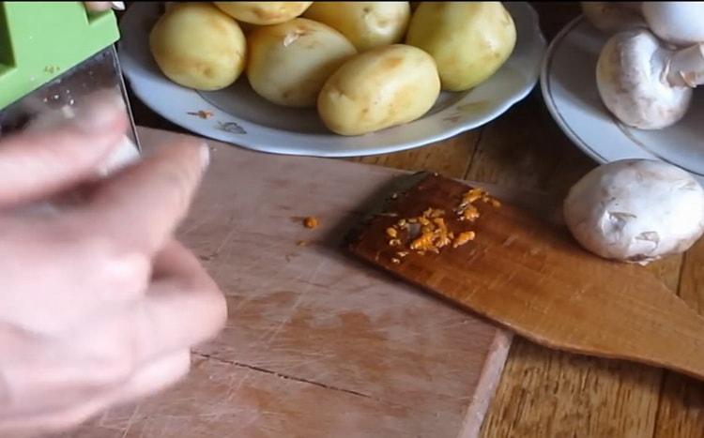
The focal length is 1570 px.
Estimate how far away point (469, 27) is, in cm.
82.4
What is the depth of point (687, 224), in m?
0.73
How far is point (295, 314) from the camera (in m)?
0.72
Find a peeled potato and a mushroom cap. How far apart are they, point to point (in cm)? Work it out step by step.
Peeled potato: pixel (379, 90), depth ≈ 80.0 cm
Mushroom cap: pixel (639, 82), depth ≈ 79.4 cm
Offset across the image ≈ 13.1 cm
Depth offset = 80.0 − 79.4 = 0.6 cm
Straight-line distance = √(offset across the image² + depth offset²) = √(13.1² + 0.6²) = 13.1 cm
